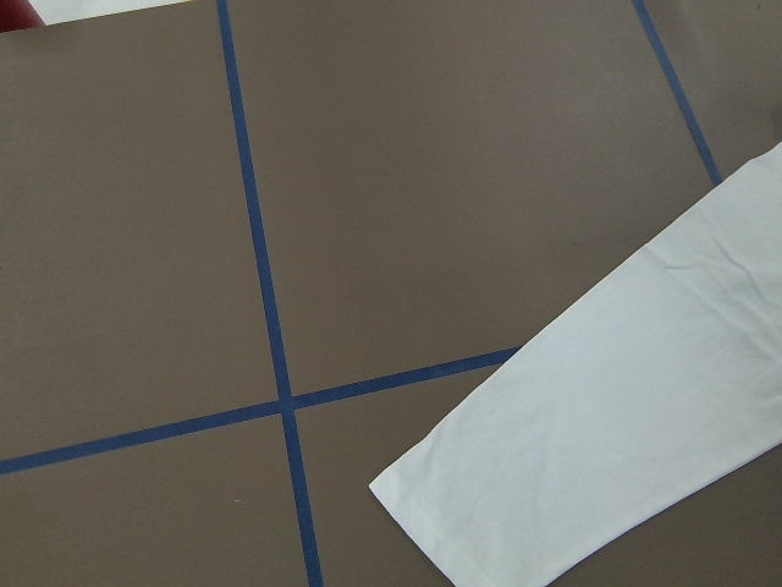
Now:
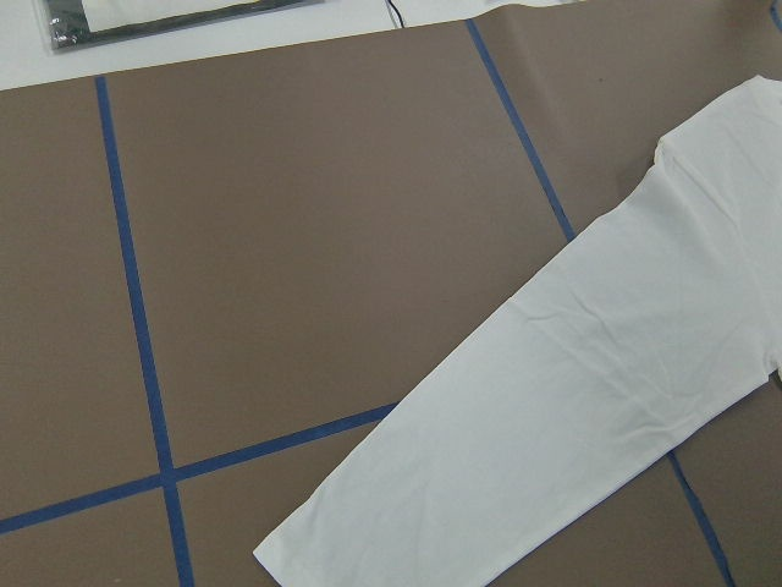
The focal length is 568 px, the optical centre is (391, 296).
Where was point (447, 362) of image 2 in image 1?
[575, 309]
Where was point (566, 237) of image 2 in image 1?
[712, 180]
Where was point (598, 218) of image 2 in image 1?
[750, 160]
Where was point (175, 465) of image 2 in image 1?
[293, 393]
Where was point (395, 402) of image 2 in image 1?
[516, 347]
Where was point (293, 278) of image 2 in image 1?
[413, 212]
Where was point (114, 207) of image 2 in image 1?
[234, 132]
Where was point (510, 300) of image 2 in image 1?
[646, 246]
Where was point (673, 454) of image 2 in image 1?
out of view
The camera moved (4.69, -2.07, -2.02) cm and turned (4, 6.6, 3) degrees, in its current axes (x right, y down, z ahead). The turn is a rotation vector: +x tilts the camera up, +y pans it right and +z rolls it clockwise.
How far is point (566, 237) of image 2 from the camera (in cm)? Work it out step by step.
Same point in image 1: (712, 180)
Lens distortion: small
Corrected for the turn = (712, 180) rotated by (-4, -6.6, -3) degrees = (622, 212)
Shift in x = 622 - 566 = 56 px
Pixels from centre = 622 - 391 = 231 px
Depth = (focal length · move right - pixels from centre · move ahead) / shift = (568 · 4.69 - 231 · (-2.02)) / 56 = (2663.92 - (-466.62)) / 56 = 3130.54 / 56 = 55.9 cm
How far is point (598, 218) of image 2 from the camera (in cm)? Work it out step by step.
Same point in image 1: (750, 160)
Lens distortion: small
Corrected for the turn = (750, 160) rotated by (-4, -6.6, -3) degrees = (654, 193)
Shift in x = 654 - 598 = 56 px
Pixels from centre = 654 - 391 = 263 px
Depth = (focal length · move right - pixels from centre · move ahead) / shift = (568 · 4.69 - 263 · (-2.02)) / 56 = (2663.92 - (-531.26)) / 56 = 3195.18 / 56 = 57.1 cm
